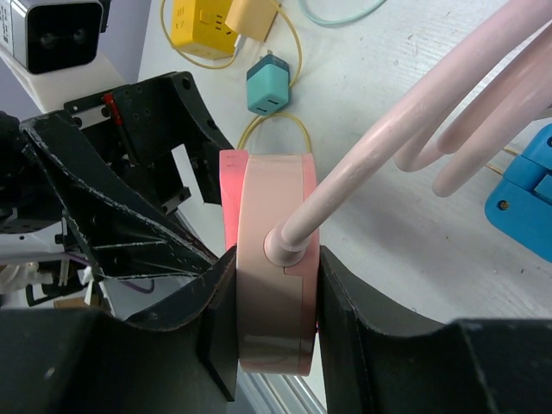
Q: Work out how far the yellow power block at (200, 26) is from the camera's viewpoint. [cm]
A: It's 36.7cm away.
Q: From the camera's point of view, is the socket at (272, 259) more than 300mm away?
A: no
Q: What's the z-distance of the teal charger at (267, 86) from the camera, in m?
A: It's roughly 0.317m from the lens.
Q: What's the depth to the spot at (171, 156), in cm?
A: The camera is 25.9cm from the spot at (171, 156).
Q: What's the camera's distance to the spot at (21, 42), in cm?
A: About 17.3cm.
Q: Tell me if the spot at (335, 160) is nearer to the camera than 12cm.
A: no
